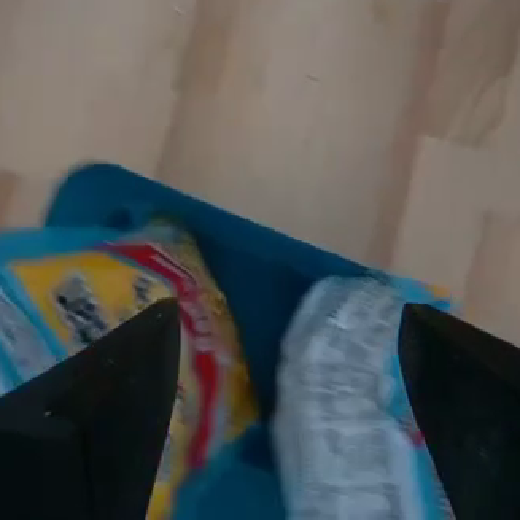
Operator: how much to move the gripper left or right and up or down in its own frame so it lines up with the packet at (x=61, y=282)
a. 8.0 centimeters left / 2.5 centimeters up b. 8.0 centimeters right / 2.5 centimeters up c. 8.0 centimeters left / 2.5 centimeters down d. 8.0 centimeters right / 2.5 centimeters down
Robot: c. 8.0 centimeters left / 2.5 centimeters down
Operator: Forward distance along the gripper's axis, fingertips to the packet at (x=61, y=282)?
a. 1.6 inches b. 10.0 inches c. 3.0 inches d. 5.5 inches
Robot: c. 3.0 inches
